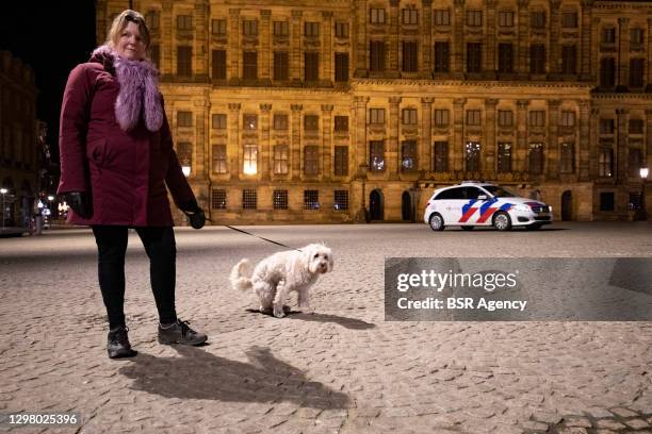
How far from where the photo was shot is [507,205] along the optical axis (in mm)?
21172

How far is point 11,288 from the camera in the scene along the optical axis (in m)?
7.86

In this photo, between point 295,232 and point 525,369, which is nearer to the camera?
point 525,369

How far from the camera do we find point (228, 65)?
1864 inches

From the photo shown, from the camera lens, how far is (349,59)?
4828 centimetres

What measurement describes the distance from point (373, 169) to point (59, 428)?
43.5 meters

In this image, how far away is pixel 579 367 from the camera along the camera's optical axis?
3.86m

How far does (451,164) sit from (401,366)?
43.9m

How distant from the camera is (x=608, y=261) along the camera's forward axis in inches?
421

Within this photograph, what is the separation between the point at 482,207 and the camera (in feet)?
70.9

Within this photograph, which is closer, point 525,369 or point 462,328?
point 525,369

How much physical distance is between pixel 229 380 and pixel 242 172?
145ft

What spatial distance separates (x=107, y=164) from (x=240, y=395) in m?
1.81

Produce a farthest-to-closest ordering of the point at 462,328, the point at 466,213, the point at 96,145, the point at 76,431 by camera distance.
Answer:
the point at 466,213, the point at 462,328, the point at 96,145, the point at 76,431

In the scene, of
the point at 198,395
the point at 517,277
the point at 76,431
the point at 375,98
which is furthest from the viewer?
the point at 375,98

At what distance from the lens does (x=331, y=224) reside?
134 feet

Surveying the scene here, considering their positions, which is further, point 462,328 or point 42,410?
point 462,328

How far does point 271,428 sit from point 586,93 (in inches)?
1995

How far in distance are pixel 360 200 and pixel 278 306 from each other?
3966cm

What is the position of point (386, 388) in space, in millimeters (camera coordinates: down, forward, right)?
(1020, 3424, 357)

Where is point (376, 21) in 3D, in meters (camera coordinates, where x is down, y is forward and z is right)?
(-15.64, 46.22, 4.05)

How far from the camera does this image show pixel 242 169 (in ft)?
154

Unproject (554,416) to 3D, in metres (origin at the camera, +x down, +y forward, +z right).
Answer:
(1.02, 2.95, 1.17)
